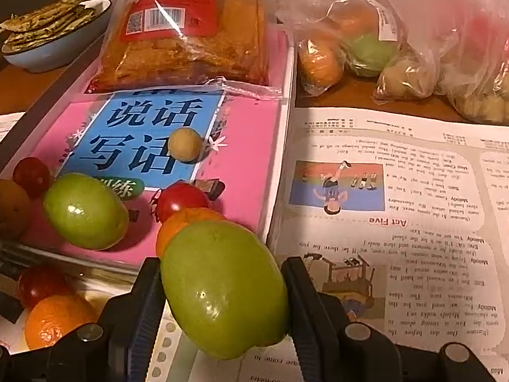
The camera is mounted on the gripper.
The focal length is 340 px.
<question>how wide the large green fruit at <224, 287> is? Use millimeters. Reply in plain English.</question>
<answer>The breadth of the large green fruit at <224, 287> is about 35 millimeters.</answer>
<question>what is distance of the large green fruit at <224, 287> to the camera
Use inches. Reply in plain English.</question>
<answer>From where the picture was taken, the large green fruit at <224, 287> is about 3.6 inches away.</answer>
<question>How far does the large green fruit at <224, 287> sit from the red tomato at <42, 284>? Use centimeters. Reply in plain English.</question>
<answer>The real-world distance between the red tomato at <42, 284> and the large green fruit at <224, 287> is approximately 12.1 centimeters.</answer>
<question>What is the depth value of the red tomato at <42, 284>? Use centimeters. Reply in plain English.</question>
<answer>From where the picture was taken, the red tomato at <42, 284> is about 15.9 centimeters away.</answer>
